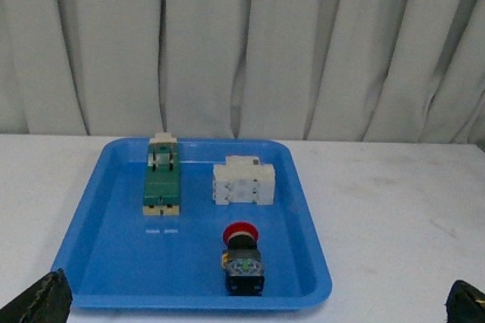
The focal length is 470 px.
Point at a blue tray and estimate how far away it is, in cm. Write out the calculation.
Location: (124, 259)
Opposite edges: (72, 222), (314, 226)
Size in the image = sqrt((314 - 72)**2 + (226 - 222)**2) = 242 px
Actual size ~ 25.7 cm
Depth = focal length * actual size / size in the image = 470 * 25.7 / 242 = 49.9 cm
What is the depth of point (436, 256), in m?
0.512
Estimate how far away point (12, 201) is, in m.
0.585
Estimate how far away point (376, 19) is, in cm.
63.3
